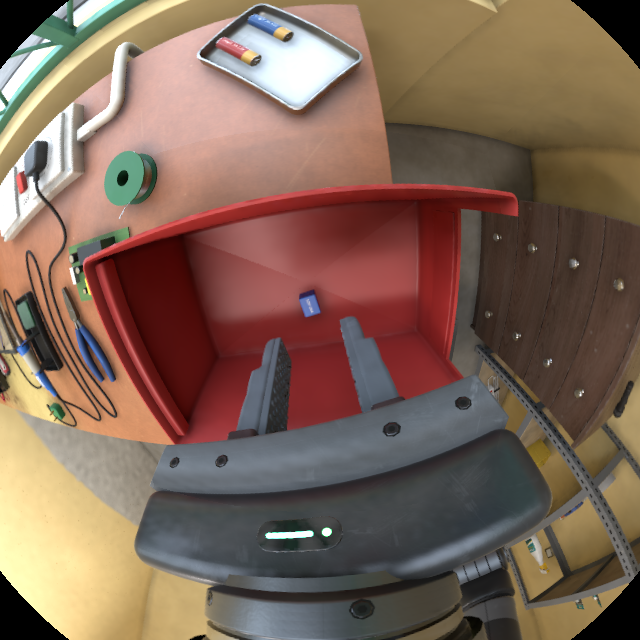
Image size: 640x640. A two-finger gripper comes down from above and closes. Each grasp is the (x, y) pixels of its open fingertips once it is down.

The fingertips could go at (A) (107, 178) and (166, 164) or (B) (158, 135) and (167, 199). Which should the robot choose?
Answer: A

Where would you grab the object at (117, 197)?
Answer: [[126, 215], [142, 143]]

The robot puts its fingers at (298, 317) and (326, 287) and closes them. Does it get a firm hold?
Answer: No

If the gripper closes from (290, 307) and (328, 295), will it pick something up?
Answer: Yes

